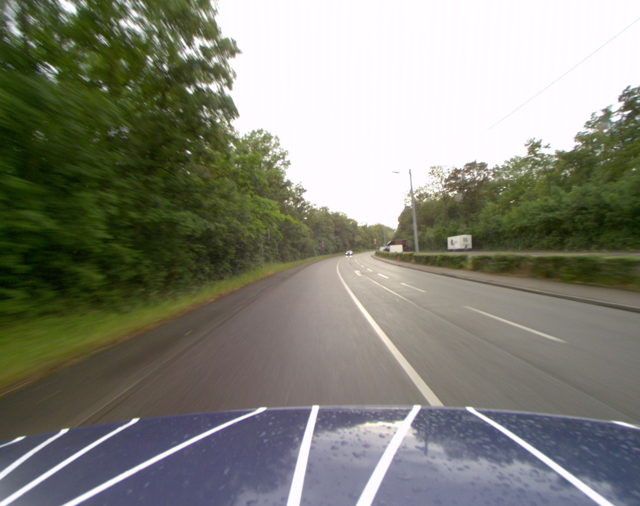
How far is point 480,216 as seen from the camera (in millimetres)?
58127

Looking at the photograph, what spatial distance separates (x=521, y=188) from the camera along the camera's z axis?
5114 cm

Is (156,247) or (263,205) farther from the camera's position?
(263,205)

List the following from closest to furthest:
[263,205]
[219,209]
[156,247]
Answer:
[156,247] < [219,209] < [263,205]

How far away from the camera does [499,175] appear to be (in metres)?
70.6

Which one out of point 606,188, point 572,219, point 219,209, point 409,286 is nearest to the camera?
point 409,286

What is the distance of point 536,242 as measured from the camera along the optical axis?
37.0m

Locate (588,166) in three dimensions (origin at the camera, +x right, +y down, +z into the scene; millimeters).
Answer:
(32029, -10305, 36454)

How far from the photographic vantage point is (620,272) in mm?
8799

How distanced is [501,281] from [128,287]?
1452cm

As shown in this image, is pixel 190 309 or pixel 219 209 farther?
pixel 219 209

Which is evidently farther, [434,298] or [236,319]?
[434,298]

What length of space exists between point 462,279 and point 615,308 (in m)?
7.50

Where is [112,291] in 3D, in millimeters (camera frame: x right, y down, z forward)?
(-6453, 1213, 9237)

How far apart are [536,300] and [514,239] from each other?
38.4 metres

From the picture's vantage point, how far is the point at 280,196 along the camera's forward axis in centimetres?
3639

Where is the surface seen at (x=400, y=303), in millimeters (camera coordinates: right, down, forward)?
(2461, 1544, 9219)

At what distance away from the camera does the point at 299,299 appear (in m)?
10.6

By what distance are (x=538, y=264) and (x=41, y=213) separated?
15.7 meters

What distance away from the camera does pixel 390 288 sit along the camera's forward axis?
12724 millimetres

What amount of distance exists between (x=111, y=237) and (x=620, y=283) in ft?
49.3

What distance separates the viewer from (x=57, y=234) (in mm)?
6846

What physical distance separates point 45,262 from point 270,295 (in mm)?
6758
